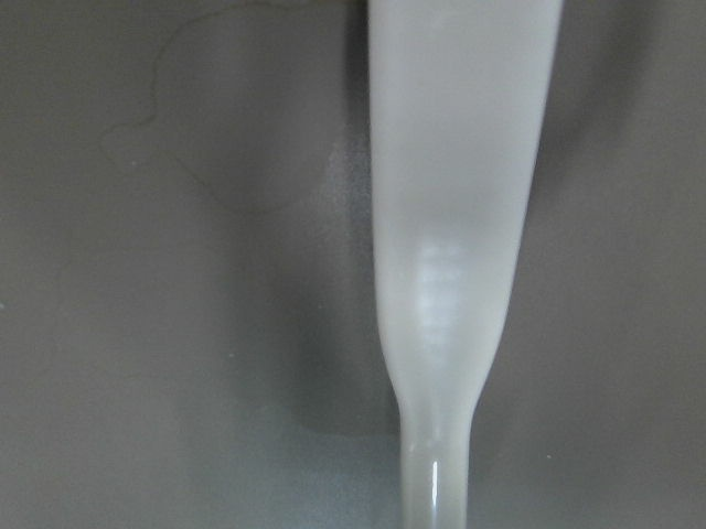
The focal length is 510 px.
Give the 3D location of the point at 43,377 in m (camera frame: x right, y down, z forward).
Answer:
(-0.146, 0.054, 0.239)

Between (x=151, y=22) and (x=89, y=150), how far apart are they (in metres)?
0.051

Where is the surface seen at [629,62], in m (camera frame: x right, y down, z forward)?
(0.086, -0.063, 0.159)

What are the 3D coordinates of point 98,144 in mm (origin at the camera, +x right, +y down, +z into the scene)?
(-88, -41, 176)

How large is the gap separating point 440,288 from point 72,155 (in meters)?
0.135

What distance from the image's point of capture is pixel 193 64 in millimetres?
161

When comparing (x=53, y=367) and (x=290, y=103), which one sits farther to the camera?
(x=53, y=367)

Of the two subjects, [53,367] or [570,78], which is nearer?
[570,78]

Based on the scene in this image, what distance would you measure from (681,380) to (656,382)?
0.036ft

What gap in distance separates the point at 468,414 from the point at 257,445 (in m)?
0.139

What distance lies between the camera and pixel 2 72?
16.2 centimetres

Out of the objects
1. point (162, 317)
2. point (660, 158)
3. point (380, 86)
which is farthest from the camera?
point (162, 317)

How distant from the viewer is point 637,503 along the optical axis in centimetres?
29.1

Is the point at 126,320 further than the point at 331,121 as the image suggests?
Yes

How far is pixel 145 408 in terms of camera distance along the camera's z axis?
0.250m

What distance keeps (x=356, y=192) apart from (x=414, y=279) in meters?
0.044

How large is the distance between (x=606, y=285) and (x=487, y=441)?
0.342 ft

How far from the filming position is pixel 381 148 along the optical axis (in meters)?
0.158

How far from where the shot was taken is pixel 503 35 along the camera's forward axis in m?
0.144

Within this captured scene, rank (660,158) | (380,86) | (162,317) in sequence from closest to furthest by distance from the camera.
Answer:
(380,86) < (660,158) < (162,317)

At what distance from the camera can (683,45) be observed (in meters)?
0.156

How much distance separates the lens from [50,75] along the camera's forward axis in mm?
163

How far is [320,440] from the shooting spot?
263mm
